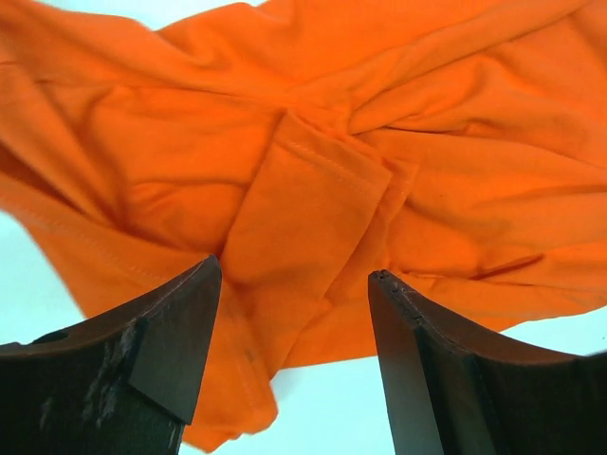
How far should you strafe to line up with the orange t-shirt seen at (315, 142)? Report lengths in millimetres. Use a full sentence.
The off-center distance of the orange t-shirt seen at (315, 142) from the gripper centerline is 11 mm right.
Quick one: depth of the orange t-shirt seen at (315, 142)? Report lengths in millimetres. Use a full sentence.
The camera is separated from the orange t-shirt seen at (315, 142) by 196 mm.
